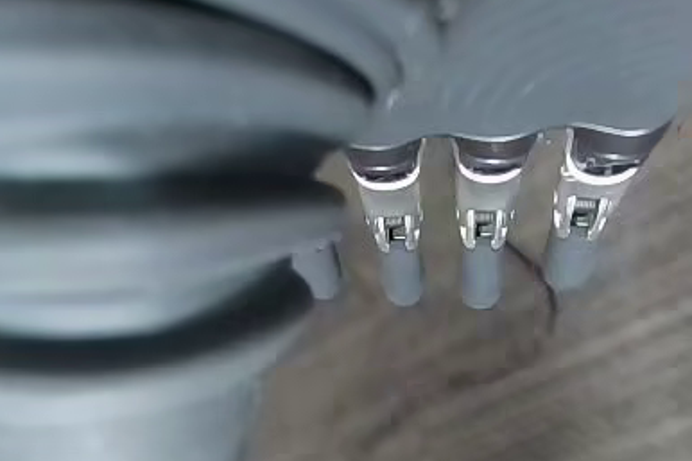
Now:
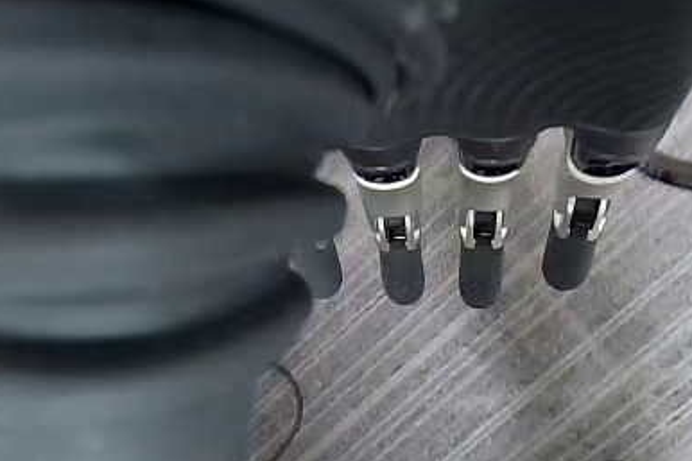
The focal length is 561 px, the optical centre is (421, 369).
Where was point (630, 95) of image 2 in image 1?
on the gripper
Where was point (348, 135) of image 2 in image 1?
on the gripper
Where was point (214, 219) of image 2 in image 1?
on the gripper
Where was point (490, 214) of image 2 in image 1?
on the gripper
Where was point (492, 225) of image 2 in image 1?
on the gripper
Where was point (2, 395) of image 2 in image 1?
on the gripper
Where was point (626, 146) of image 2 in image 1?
on the gripper
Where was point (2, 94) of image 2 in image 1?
on the gripper
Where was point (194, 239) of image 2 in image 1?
on the gripper
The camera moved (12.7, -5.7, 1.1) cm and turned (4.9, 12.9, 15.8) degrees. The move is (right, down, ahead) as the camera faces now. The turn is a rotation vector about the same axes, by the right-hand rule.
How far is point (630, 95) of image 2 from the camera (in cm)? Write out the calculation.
Match in image 1: it moves with the camera, so can't triangulate
Depth by eye ≈ 8.5 cm
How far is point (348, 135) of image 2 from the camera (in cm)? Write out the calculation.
Match in image 1: it moves with the camera, so can't triangulate
Depth by eye ≈ 5.8 cm
